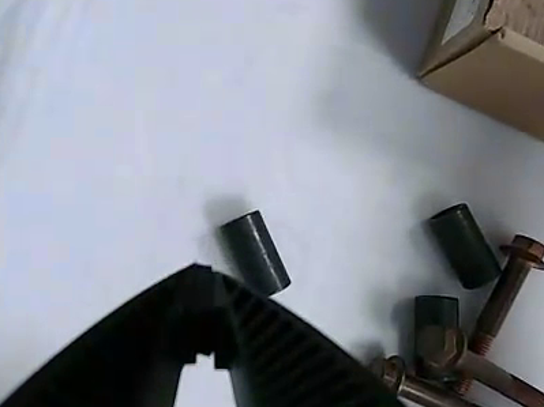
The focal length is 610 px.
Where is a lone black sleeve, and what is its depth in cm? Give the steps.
Pixel: (255, 252)
Edge pixels: (237, 217), (275, 293)
Size in pixels = sqrt((275 - 237)^2 + (293 - 217)^2) = 85 px
True size: about 3.4 cm
Depth = focal length * true size / size in pixels = 610 * 3.4 / 85 = 24.4 cm
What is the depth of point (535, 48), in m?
0.22
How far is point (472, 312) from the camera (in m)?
0.27
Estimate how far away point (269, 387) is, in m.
0.10
